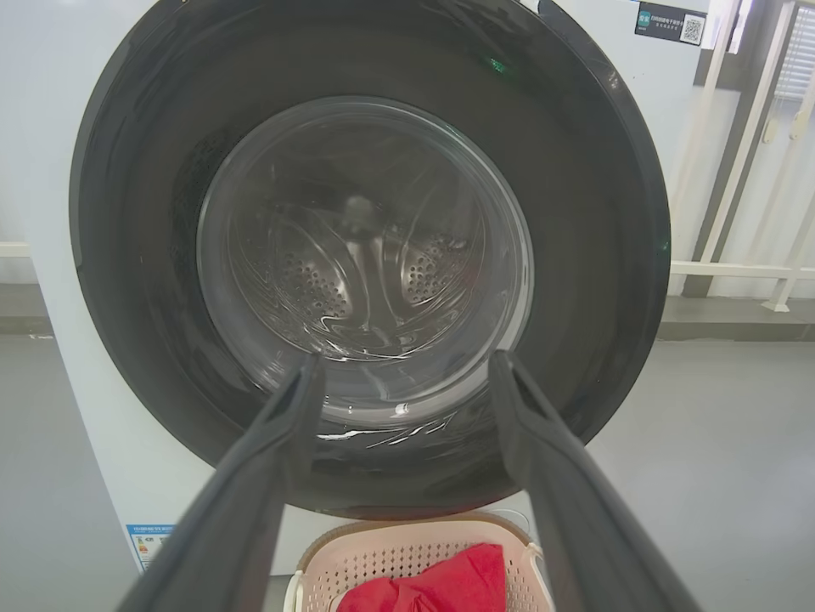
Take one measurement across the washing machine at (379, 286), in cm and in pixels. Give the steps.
True size ≈ 54.7 cm
Opposite edges: (41, 286), (666, 286)
Apparent size = 666 − 41 = 625 px
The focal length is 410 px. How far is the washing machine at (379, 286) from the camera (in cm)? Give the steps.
Distance = focal length × true size / apparent size = 410 × 54.7 / 625 = 35.9 cm
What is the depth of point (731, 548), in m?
0.649
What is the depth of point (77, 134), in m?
0.317
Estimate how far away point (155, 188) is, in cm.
33.5
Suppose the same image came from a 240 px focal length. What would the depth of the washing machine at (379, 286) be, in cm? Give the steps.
Distance = focal length × true size / apparent size = 240 × 54.7 / 625 = 21.0 cm
